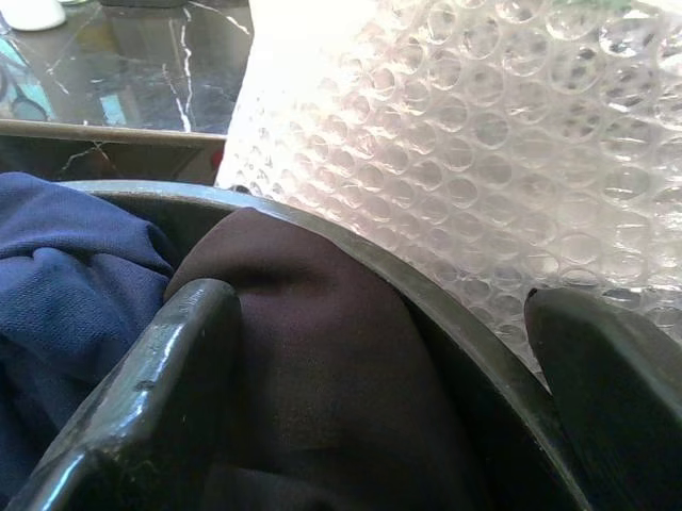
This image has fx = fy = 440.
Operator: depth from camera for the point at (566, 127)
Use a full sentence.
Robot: The point at (566, 127) appears at a camera distance of 97 mm.
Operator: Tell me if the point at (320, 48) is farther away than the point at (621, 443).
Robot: yes
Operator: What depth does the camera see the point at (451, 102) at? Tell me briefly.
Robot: The camera depth at the point at (451, 102) is 106 mm.
